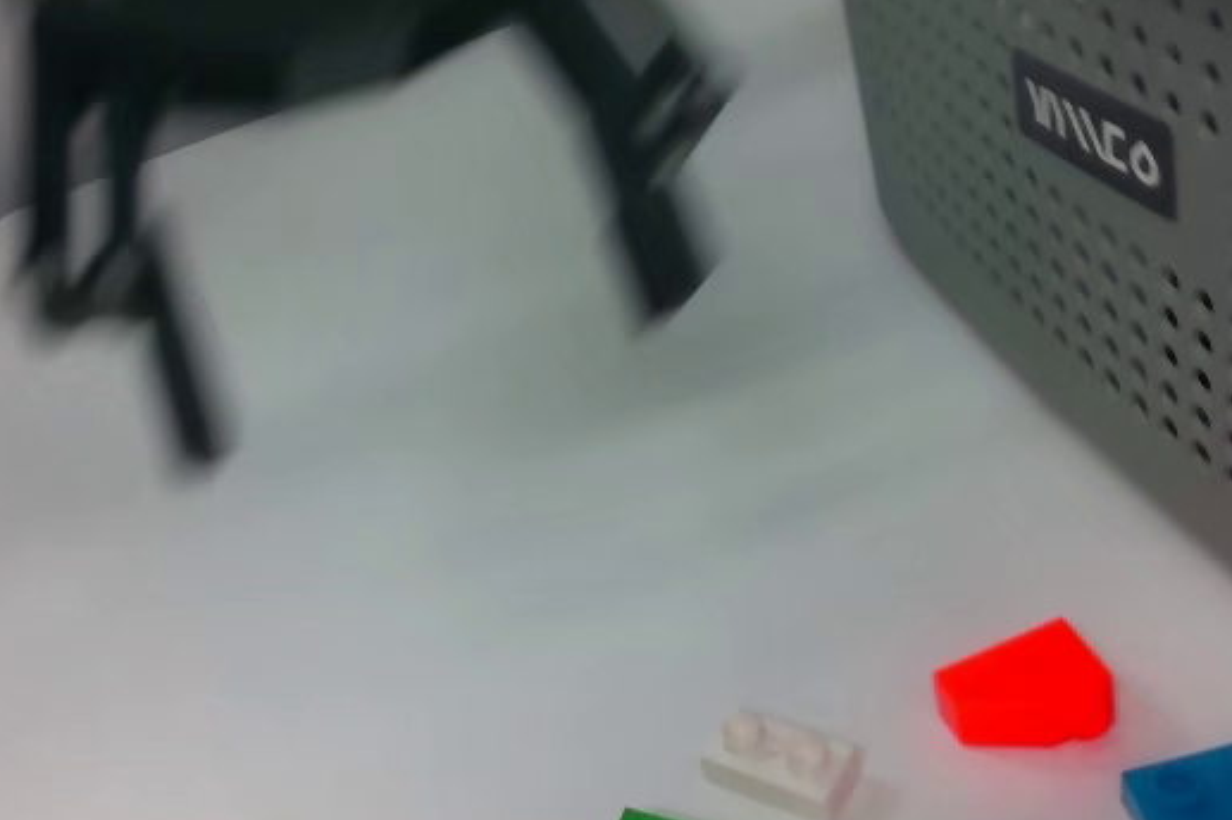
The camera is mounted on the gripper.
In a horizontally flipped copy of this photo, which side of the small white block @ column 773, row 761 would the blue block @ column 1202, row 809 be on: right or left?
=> Left.
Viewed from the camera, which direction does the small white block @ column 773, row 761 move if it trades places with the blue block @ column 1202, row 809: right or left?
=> Right.
